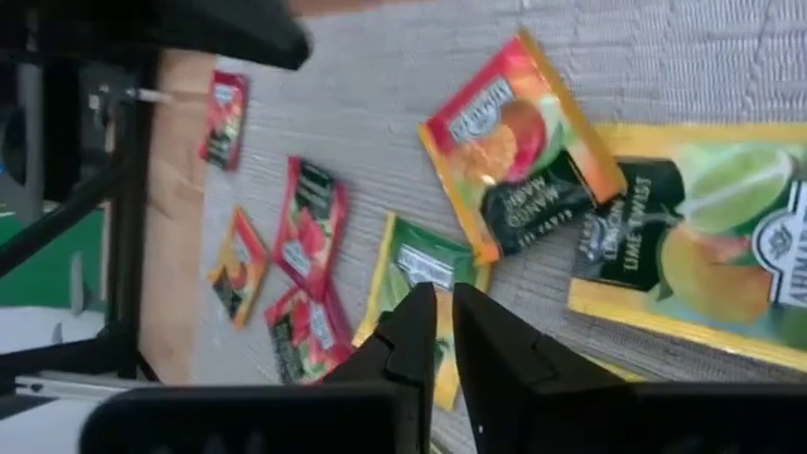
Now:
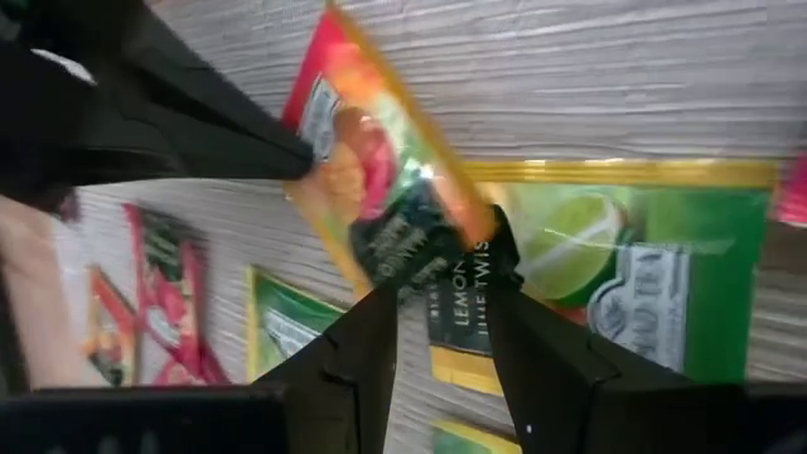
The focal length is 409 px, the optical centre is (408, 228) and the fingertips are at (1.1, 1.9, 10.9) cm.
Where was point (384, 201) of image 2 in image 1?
[529, 168]
